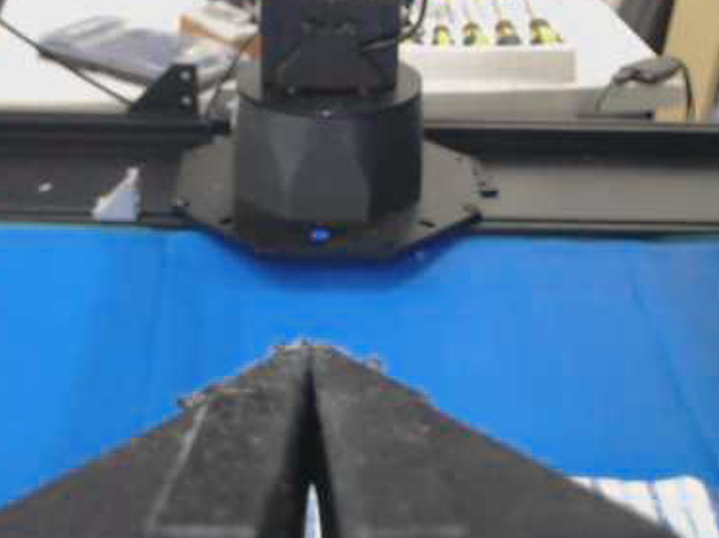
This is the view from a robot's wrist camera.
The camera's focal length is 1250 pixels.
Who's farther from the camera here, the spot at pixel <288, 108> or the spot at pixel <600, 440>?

The spot at pixel <288, 108>

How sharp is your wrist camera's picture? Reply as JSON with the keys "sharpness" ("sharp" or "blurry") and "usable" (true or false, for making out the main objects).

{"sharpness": "blurry", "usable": true}

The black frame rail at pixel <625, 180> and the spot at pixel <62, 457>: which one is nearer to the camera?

The spot at pixel <62, 457>

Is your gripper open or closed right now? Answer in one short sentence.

My gripper is closed, or very nearly so, with the fingertips together.

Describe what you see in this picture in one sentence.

Dark gripper fingers reach over a bright blue surface with a striped white item at the lower right, facing a black robot base mounted on a black rail, with a cluttered white table behind it.

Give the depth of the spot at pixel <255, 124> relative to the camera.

78.6 centimetres

